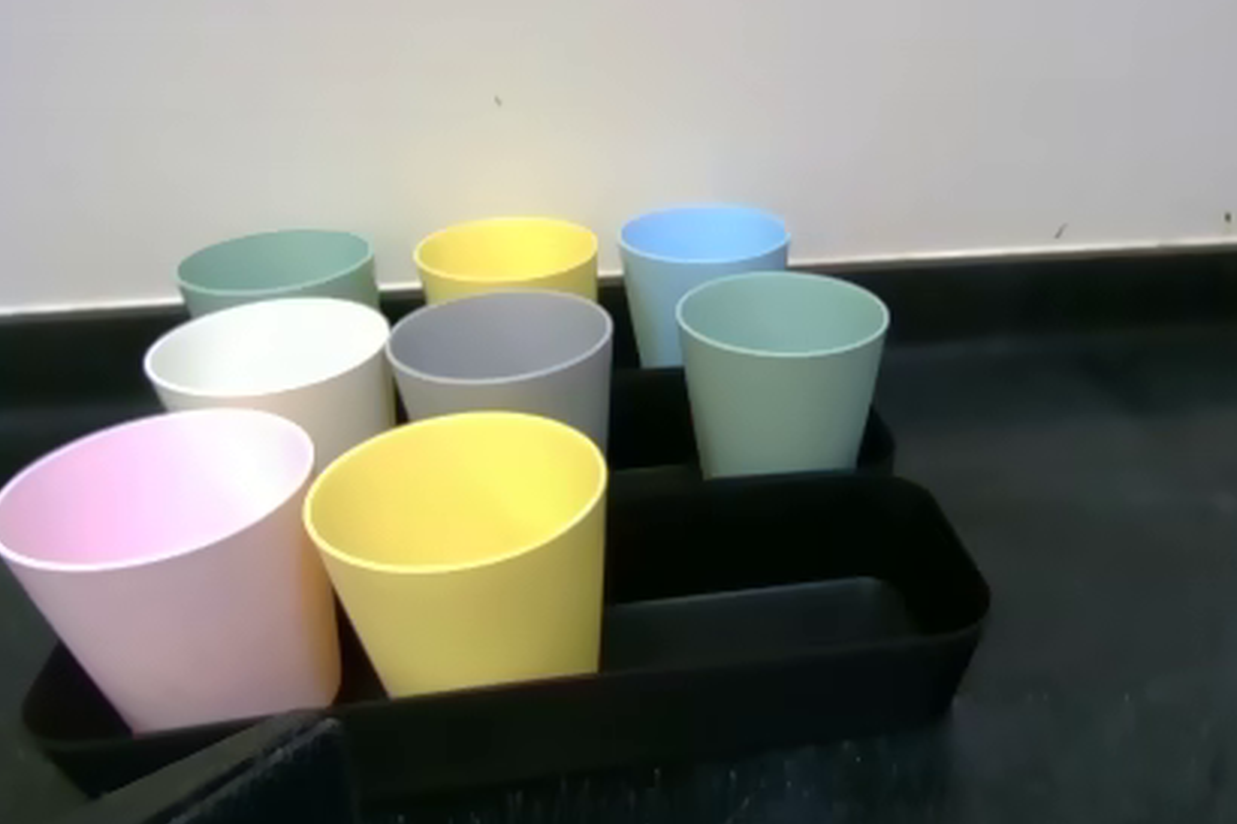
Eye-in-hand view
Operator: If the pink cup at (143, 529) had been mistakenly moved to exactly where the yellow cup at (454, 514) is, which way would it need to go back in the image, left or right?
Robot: left
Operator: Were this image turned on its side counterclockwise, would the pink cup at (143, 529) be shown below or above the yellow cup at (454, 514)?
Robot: below
